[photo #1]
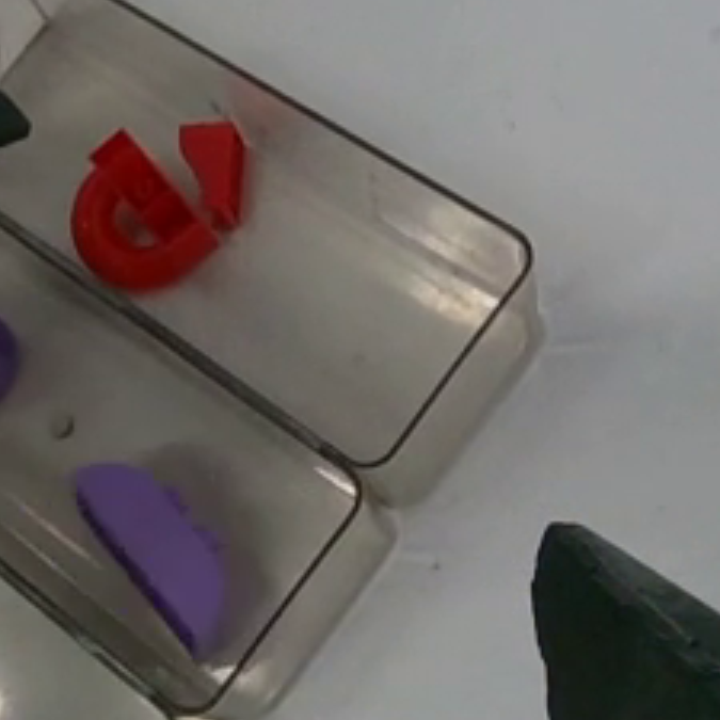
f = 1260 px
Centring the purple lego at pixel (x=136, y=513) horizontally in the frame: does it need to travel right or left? Right
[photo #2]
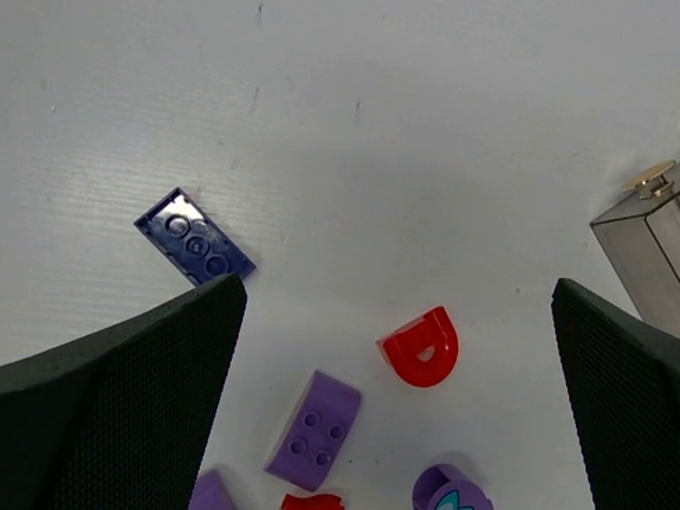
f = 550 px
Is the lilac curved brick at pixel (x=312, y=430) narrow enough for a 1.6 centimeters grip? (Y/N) N
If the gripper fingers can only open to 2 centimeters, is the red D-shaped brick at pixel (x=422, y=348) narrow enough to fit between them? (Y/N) N
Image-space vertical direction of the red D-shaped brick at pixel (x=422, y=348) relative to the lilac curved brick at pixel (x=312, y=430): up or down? Up
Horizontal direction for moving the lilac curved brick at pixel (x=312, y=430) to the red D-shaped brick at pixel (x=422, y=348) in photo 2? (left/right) Right
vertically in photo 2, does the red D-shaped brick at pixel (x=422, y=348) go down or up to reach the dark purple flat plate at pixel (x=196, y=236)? Up
